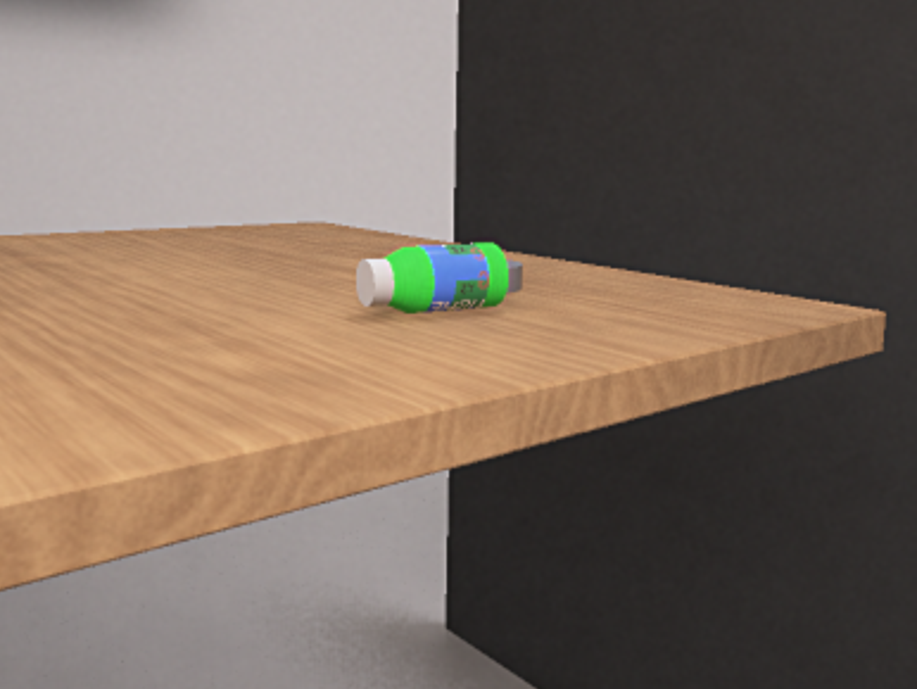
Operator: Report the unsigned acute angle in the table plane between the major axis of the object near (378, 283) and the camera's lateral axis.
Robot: 29 degrees.
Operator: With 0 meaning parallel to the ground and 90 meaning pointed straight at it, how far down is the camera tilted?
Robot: 13 degrees.
